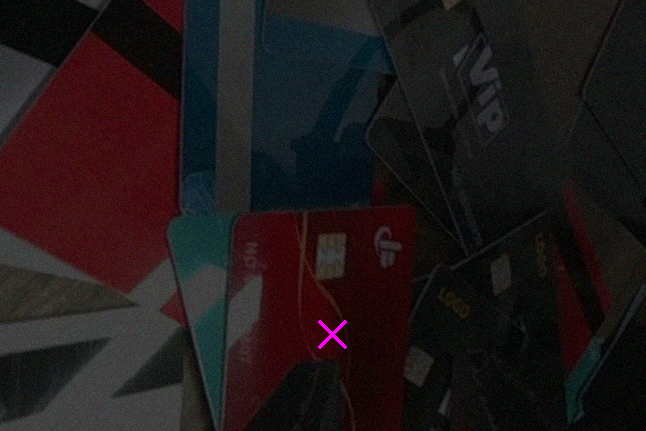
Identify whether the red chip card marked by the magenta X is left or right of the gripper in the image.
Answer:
left
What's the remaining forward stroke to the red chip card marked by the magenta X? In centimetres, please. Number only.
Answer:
7.0
